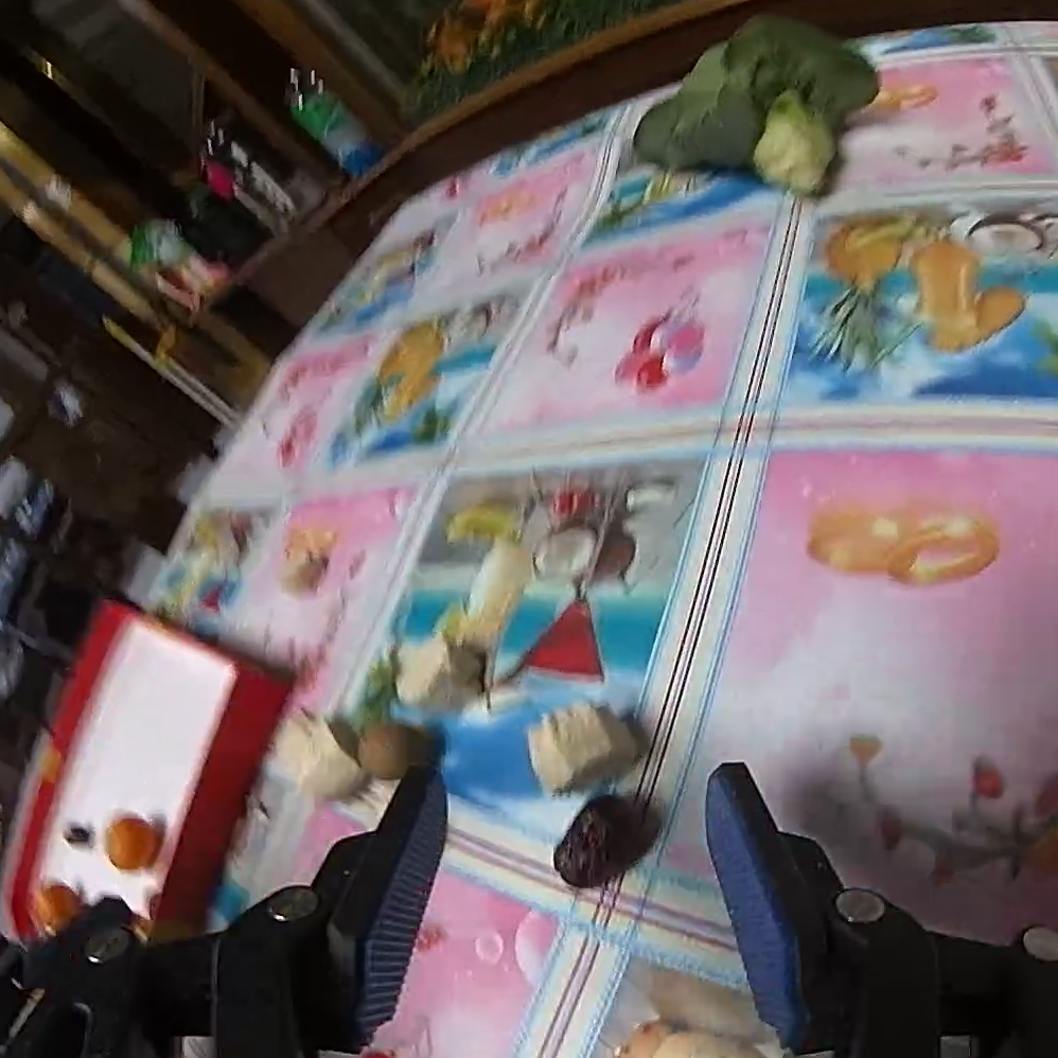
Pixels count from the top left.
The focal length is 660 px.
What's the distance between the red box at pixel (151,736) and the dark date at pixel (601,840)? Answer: ~31.9 centimeters
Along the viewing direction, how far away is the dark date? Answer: ~15.1 centimeters
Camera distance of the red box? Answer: ~33.2 centimeters
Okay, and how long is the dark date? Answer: ~3.1 centimeters
